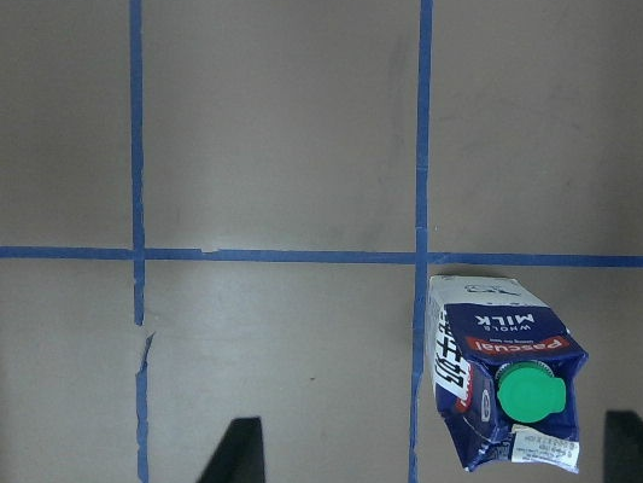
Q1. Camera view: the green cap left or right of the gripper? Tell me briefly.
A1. Right.

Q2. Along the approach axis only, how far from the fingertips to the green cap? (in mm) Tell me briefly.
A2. 133 millimetres.

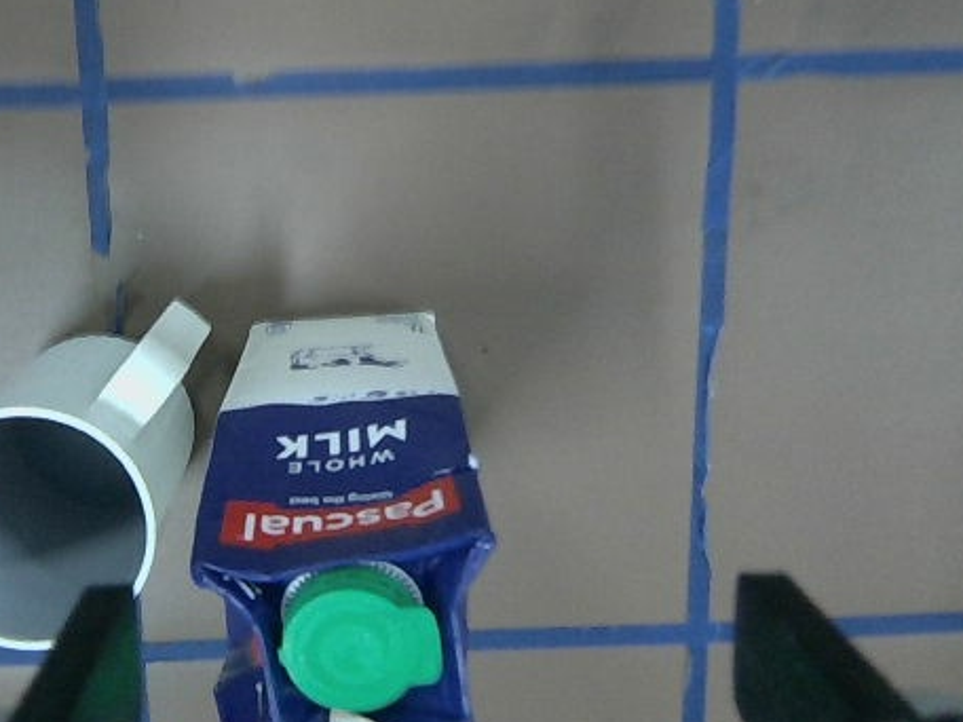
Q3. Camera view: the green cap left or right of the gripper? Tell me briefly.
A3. Left.

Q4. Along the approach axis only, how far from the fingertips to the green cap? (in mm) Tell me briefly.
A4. 48 millimetres.

